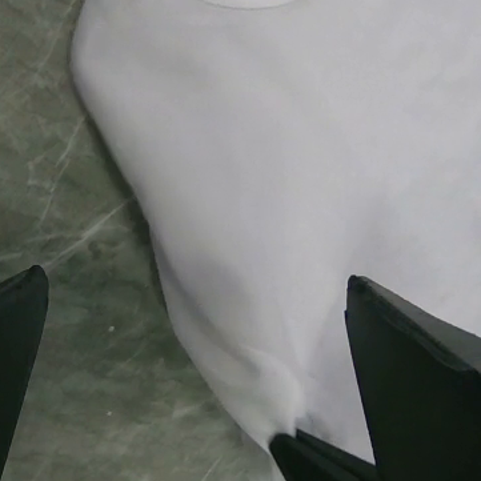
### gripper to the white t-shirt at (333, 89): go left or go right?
right

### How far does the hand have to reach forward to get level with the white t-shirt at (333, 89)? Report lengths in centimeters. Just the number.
15.2

